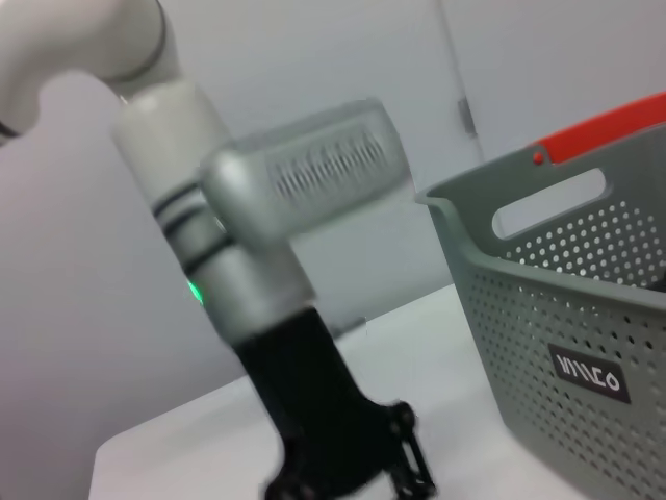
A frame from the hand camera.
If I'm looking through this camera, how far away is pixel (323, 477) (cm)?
35.4 cm.
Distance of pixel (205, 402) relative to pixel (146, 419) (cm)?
14.0 cm.
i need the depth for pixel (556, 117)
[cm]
83.1 cm.
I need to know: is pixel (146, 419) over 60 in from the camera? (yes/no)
No.
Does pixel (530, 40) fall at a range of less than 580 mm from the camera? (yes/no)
No.
